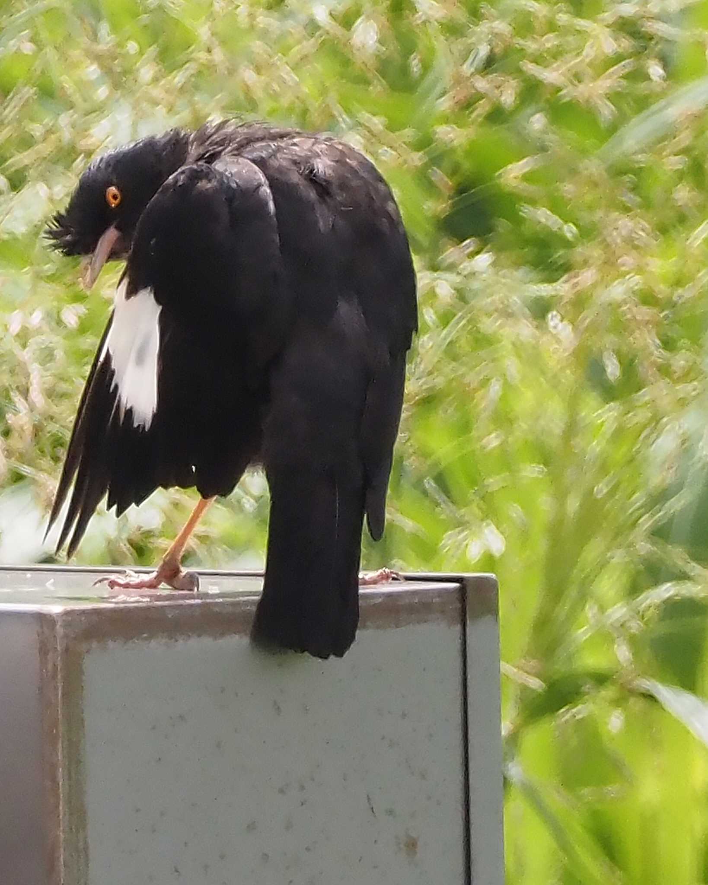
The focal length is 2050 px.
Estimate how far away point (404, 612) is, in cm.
79.3
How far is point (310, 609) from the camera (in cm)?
74.7
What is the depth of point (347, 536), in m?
0.786
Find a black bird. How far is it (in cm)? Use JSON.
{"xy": [246, 352], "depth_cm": 82.8}
